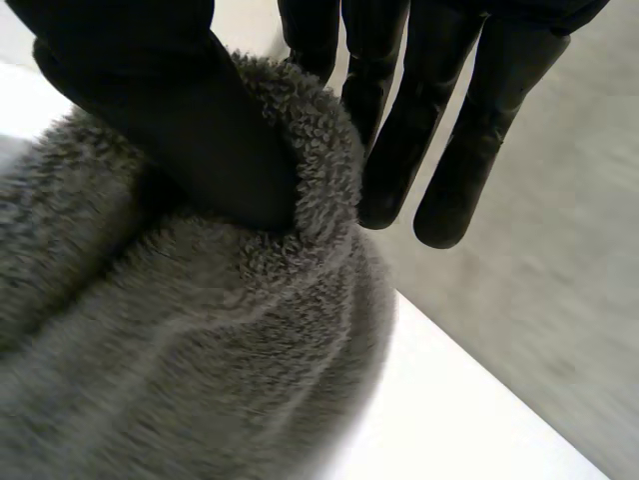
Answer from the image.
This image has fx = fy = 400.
For this image, determine the depth of the surface at 276,24. -> Approx. 81.4cm.
Find the depth of the white desk at 469,430. It may not be in the frame, in which case answer 'N/A'. -> Approx. 42.9cm.
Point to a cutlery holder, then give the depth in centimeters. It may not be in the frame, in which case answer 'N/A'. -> N/A
Find the distance between the surface at 460,387 and the camera. -> Approx. 48.6cm.
